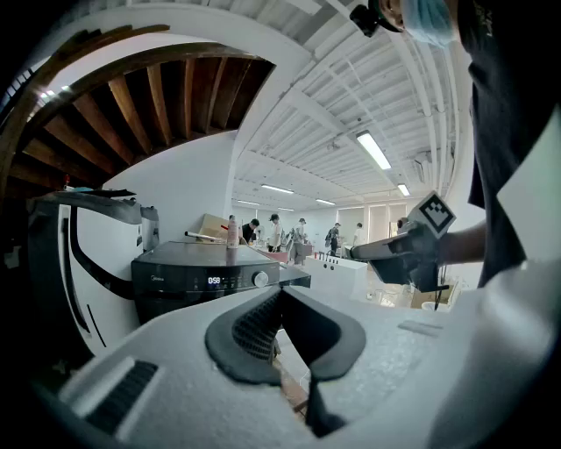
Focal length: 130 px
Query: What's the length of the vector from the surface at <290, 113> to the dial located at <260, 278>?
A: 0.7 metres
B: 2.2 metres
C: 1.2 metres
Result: B
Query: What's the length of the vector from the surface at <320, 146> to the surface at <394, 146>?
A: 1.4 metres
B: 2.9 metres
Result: A
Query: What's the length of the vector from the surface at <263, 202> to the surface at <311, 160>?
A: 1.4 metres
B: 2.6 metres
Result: B
